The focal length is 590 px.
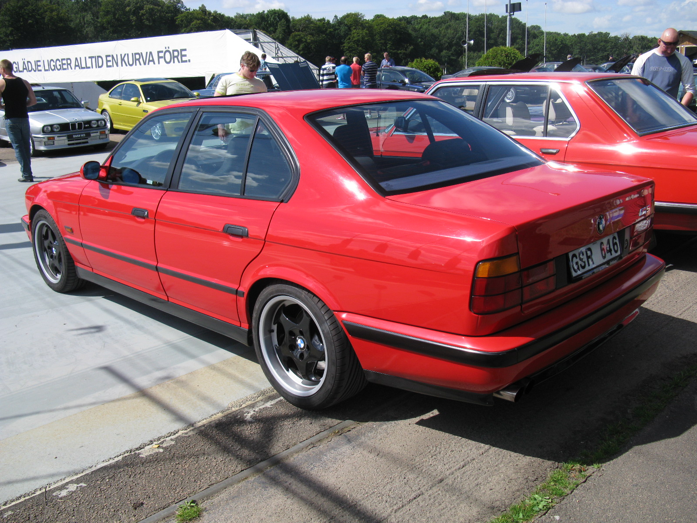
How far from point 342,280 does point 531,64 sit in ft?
20.5

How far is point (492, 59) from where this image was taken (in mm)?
35375

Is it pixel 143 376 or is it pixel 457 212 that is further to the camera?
pixel 143 376

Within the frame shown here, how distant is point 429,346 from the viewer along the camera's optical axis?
96.2 inches

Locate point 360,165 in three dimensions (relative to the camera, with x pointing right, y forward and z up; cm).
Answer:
(6, 284, 46)

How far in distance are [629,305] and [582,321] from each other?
0.50 m

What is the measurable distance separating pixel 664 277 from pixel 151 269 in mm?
4002

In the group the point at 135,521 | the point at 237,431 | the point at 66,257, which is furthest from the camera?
the point at 66,257

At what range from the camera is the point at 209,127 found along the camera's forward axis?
3.54 metres

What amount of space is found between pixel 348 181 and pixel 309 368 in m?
1.01

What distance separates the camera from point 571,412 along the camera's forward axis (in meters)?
2.91

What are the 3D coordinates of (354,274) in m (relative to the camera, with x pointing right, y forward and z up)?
(0.03, 2.60, -0.06)

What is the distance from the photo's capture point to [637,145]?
4.79 metres

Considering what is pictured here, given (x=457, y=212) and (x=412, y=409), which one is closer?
(x=457, y=212)

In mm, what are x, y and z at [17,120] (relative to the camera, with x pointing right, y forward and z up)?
(-5546, 9844, 2367)

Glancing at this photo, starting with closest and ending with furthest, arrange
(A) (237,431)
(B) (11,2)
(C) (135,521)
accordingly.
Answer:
(C) (135,521) → (A) (237,431) → (B) (11,2)

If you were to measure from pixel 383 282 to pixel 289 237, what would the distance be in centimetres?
59

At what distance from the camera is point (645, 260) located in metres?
3.25

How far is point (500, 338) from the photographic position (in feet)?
7.76

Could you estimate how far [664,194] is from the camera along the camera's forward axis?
4.67m

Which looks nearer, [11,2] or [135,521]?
[135,521]

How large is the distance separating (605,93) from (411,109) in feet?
8.44

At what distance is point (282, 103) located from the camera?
10.6 feet
